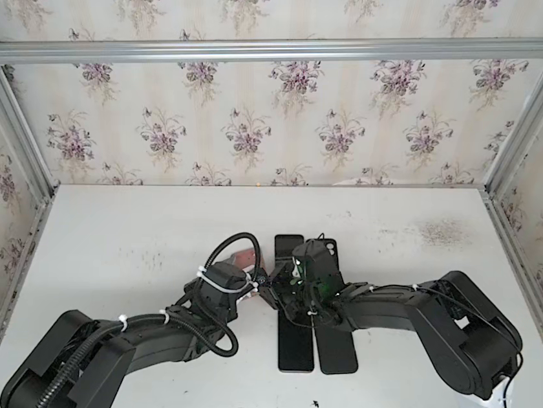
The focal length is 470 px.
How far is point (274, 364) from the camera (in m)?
0.922
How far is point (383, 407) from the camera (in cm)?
87.7
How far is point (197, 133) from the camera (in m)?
1.181
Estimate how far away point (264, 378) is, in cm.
90.6
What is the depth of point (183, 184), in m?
1.262
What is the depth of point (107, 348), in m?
0.497
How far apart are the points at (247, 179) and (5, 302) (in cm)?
64.9
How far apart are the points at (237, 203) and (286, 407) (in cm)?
54.5
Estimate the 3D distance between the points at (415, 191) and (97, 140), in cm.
83.9
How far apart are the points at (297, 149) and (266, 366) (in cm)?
56.4
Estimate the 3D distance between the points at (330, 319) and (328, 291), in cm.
6.8
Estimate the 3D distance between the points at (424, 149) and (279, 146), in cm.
37.7
